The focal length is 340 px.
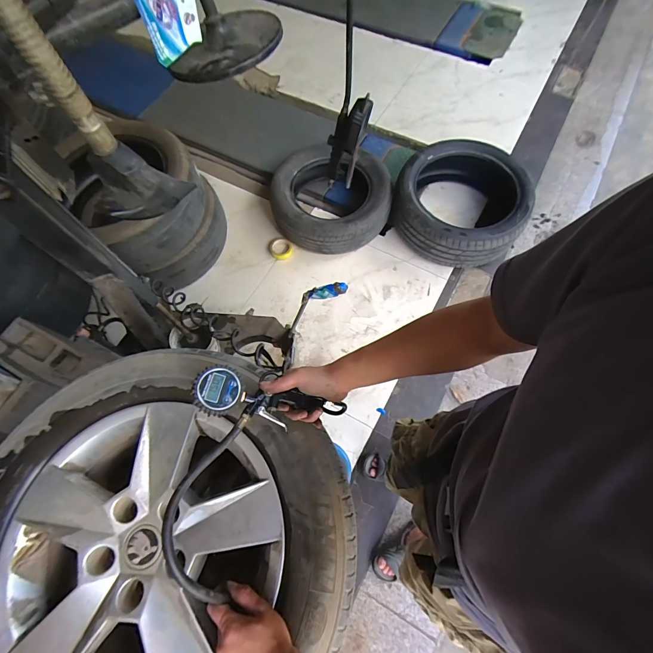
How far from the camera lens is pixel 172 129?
201.6 centimetres

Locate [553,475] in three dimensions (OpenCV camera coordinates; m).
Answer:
(0.153, 0.100, 0.227)

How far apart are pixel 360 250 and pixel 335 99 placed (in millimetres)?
1004

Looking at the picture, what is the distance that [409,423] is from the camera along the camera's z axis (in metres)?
0.813

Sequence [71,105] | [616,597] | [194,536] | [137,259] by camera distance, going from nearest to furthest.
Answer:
[616,597] < [71,105] < [194,536] < [137,259]

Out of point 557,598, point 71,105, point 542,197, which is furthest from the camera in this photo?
point 542,197

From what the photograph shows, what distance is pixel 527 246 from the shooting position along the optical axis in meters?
1.656

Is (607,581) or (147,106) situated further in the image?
(147,106)

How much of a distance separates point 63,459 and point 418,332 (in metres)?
0.578

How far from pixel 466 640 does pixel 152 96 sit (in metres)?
2.453

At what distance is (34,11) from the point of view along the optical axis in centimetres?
46.0

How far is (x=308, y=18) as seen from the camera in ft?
6.775

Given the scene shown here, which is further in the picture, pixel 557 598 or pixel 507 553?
pixel 507 553

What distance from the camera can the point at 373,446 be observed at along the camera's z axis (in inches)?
50.07

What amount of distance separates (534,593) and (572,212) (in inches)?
79.17

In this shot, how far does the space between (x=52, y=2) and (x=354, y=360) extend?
2.166ft

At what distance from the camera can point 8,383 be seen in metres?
0.762

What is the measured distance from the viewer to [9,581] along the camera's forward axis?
18.36 inches

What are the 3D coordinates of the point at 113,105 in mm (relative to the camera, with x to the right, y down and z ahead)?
(-1209, -1256, 1916)

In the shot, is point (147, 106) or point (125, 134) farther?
point (147, 106)

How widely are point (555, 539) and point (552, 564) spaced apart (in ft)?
0.063

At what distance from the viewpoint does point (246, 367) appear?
0.572 meters

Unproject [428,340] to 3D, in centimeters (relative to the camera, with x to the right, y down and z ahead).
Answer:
(14.2, 1.9, 46.7)
